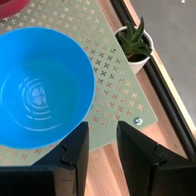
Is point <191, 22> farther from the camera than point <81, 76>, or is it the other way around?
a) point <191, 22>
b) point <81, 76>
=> a) point <191, 22>
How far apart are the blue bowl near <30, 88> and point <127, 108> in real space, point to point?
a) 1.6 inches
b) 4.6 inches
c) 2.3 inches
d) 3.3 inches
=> b) 4.6 inches
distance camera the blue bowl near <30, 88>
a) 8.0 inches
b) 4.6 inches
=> a) 8.0 inches
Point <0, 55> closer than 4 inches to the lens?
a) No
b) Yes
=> a) No
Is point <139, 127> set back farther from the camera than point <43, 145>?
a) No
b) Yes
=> b) Yes
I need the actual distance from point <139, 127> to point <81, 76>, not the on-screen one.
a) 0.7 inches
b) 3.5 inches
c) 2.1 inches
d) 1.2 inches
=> b) 3.5 inches
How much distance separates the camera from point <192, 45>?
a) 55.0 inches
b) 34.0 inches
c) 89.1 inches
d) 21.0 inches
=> a) 55.0 inches
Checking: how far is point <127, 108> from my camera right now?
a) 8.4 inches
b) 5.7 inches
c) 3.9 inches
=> a) 8.4 inches
